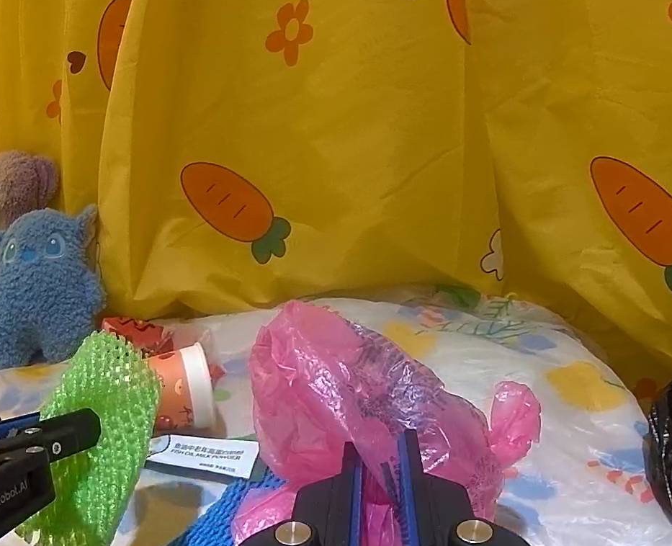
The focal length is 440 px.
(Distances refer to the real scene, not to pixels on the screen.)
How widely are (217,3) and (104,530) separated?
0.57 meters

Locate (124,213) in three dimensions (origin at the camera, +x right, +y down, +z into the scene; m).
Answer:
(-0.242, -0.075, 0.470)

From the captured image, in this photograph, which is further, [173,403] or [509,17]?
[509,17]

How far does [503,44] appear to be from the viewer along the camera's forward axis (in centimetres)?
42.5

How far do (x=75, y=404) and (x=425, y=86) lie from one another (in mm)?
396

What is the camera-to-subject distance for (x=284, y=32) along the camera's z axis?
48.1cm

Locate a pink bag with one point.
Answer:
(369, 387)

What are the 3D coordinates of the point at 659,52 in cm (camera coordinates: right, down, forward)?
(28.7, -22.1, 29.6)

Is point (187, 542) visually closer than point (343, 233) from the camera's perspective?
Yes

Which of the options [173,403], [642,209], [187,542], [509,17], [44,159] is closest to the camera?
[187,542]

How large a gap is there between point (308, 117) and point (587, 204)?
319 mm

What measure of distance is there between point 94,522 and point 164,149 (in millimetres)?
452

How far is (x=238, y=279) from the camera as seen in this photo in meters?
0.57

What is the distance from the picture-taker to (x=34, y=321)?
1.497 feet

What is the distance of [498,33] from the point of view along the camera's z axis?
423mm

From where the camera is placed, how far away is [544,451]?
0.28 m

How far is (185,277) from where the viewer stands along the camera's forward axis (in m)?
0.52

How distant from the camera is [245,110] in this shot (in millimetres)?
520
